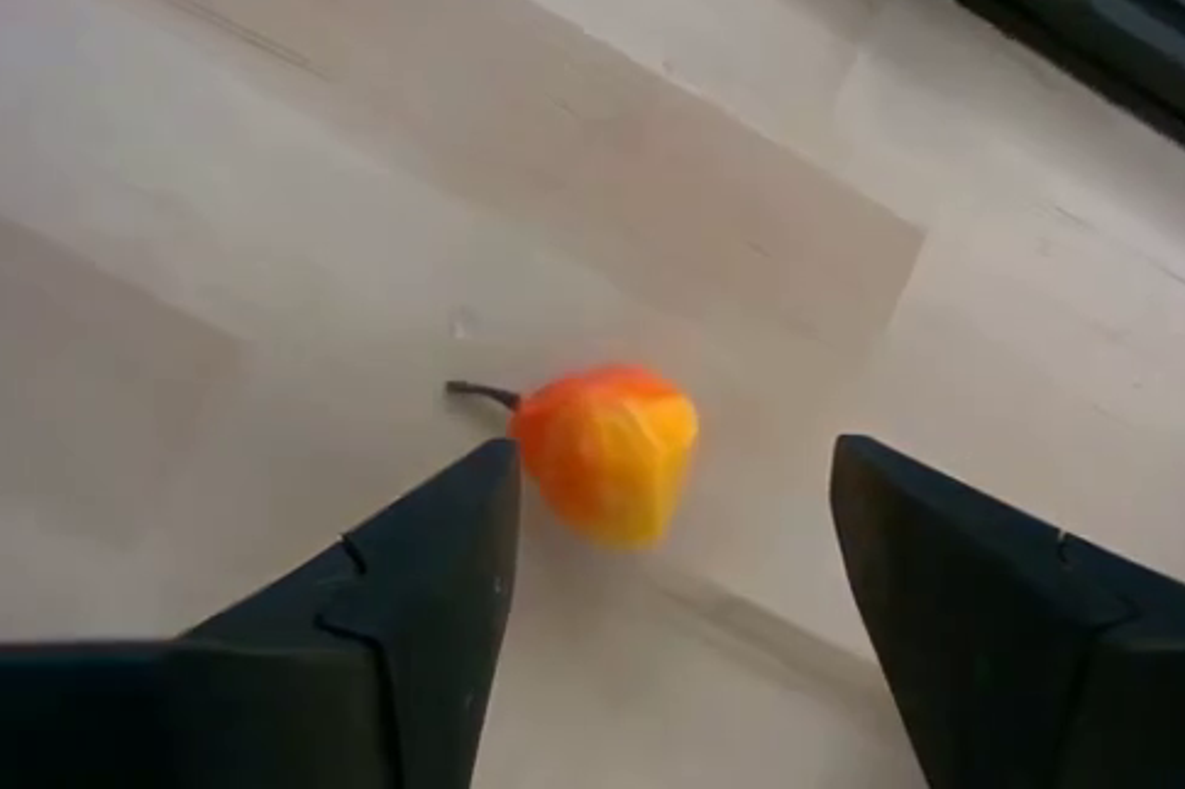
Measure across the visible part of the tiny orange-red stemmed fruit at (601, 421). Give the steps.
True size ≈ 2.9 cm
Edge pixels: (536, 478), (657, 374)
Apparent size = √((657 - 536)² + (478 - 374)²) = 160 px
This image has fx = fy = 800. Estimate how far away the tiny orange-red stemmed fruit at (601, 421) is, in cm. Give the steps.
Depth = focal length · true size / apparent size = 800 · 2.9 / 160 = 14.5 cm
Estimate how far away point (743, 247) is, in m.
0.168
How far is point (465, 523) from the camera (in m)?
0.078
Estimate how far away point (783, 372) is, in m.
0.167
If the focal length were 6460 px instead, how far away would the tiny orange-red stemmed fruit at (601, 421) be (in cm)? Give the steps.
Depth = focal length · true size / apparent size = 6460 · 2.9 / 160 = 117.1 cm
